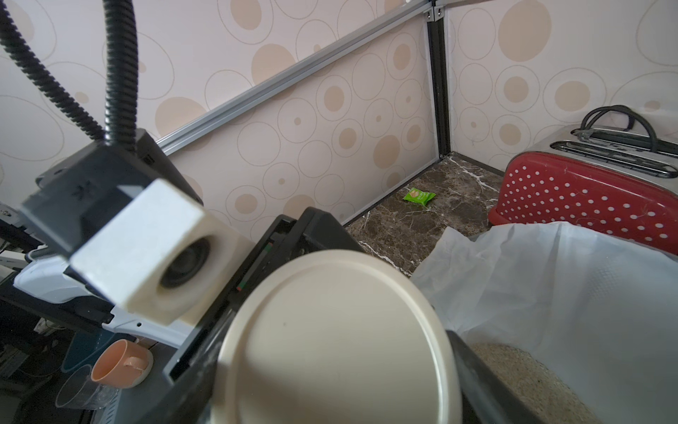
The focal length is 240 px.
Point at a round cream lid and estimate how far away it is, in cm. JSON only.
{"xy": [337, 351], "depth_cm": 8.2}
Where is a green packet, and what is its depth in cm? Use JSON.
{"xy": [417, 196], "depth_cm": 71.6}
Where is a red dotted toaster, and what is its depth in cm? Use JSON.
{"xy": [601, 184], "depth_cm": 35.9}
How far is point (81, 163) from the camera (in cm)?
7.0
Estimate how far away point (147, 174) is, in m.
0.071
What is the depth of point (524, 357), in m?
0.377
